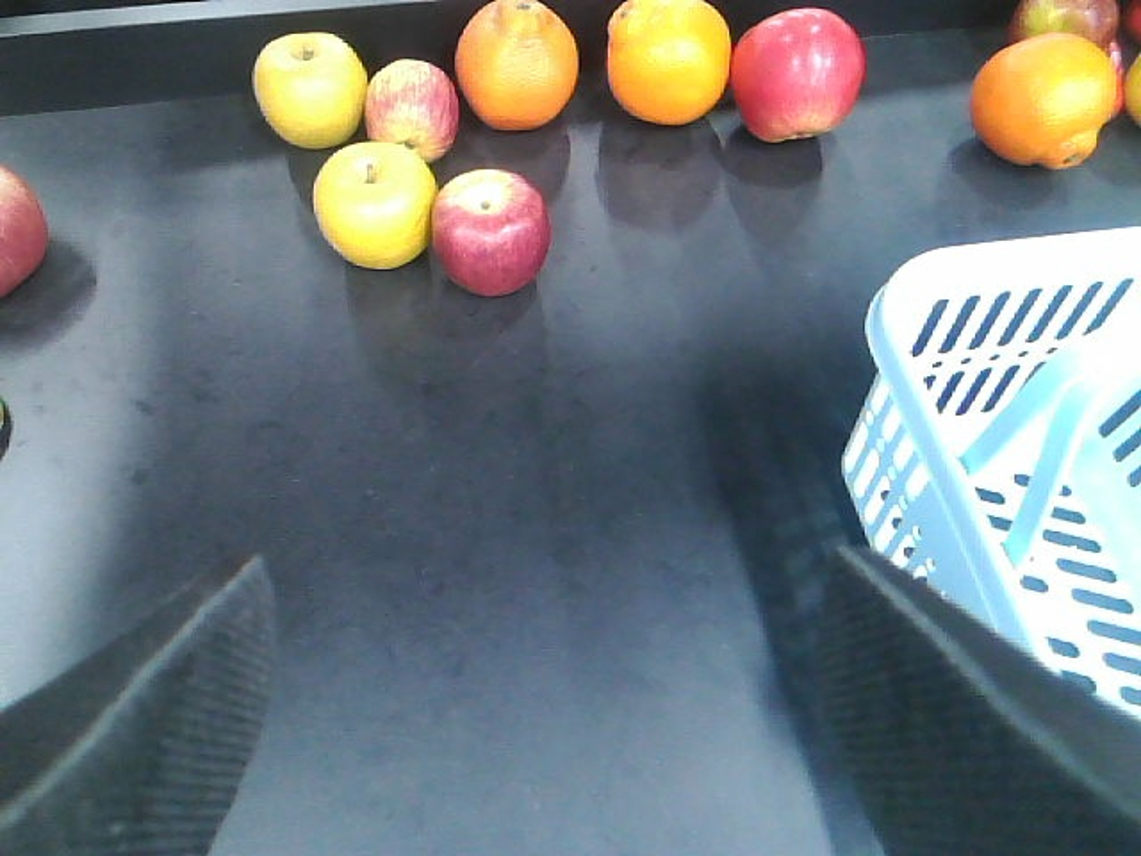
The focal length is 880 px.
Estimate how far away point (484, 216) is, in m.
0.55
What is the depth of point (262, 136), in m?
0.68
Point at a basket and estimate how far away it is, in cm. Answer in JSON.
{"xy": [992, 455], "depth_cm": 33.5}
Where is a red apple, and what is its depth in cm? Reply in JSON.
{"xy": [797, 66], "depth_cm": 61.3}
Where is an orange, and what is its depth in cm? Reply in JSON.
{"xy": [517, 52], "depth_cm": 62.8}
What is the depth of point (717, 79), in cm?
64.5
